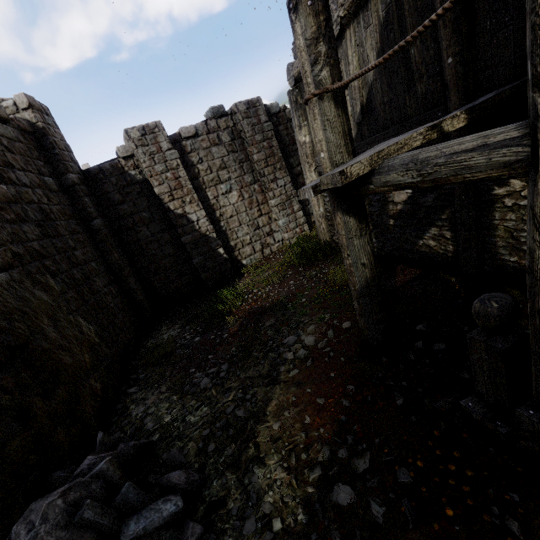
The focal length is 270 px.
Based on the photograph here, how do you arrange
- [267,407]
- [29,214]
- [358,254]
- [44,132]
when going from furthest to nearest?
[44,132] → [29,214] → [267,407] → [358,254]

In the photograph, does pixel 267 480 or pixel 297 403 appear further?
pixel 297 403

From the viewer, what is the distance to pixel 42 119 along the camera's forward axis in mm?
7773

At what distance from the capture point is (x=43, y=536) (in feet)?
8.30

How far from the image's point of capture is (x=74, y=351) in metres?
5.22

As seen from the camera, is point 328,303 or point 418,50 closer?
point 418,50

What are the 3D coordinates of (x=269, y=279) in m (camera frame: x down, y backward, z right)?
(0.31, -8.58, -0.01)

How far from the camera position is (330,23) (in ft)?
9.14

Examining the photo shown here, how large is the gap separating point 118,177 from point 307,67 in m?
8.84

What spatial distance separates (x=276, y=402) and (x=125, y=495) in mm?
2016

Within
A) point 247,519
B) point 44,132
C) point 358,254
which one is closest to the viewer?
point 247,519

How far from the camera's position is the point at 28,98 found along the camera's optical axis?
7.41m

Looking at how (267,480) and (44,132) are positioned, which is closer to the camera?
(267,480)

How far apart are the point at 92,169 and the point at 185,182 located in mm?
3011

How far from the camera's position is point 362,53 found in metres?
5.03

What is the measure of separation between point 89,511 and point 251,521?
5.34 ft

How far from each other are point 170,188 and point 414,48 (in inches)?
328

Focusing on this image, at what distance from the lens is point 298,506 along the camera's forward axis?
8.55ft

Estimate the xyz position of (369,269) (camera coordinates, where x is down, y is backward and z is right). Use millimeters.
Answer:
(-6, -3621, 1330)

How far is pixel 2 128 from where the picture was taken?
20.5 feet

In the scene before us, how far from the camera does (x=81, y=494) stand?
113 inches

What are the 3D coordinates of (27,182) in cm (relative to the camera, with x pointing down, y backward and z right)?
(-205, -634, -570)

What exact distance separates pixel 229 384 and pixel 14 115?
926 centimetres
